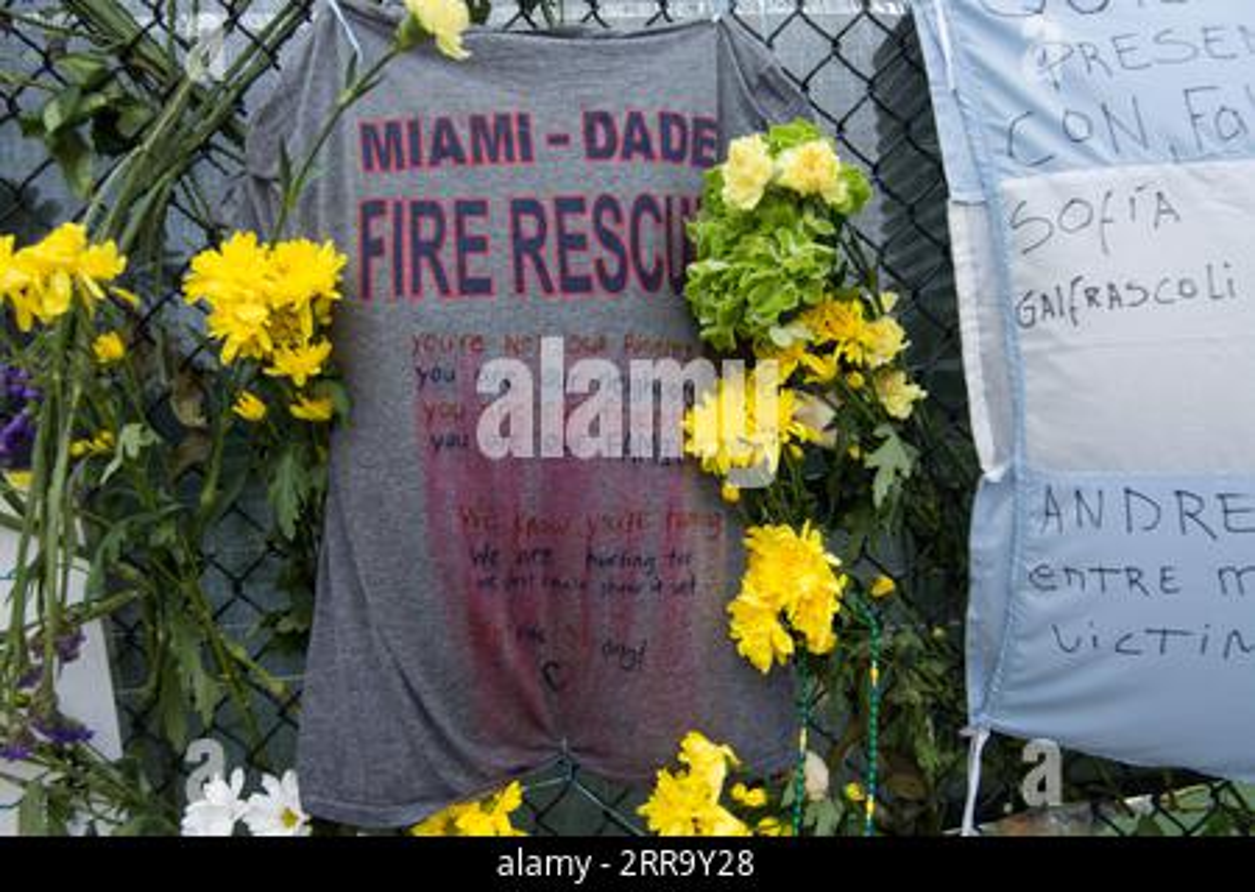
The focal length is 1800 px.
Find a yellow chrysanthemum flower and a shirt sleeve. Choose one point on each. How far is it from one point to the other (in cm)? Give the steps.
Yellow chrysanthemum flower: pixel (785, 595), depth ≈ 151.8 cm
Shirt sleeve: pixel (754, 85), depth ≈ 157.2 cm
Gap in the image plane ≈ 44.2 cm
Depth gap = 157.2 − 151.8 = 5.4 cm
Distance = √(gap in the image plane² + depth gap²) = √(44.2² + 5.4²) = 44.5 cm
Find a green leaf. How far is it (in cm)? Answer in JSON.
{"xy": [891, 464], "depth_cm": 155.9}
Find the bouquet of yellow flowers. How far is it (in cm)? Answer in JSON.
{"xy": [796, 427], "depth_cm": 155.1}
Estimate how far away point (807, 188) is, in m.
1.50
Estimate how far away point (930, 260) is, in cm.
171.6
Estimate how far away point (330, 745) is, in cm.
152.7
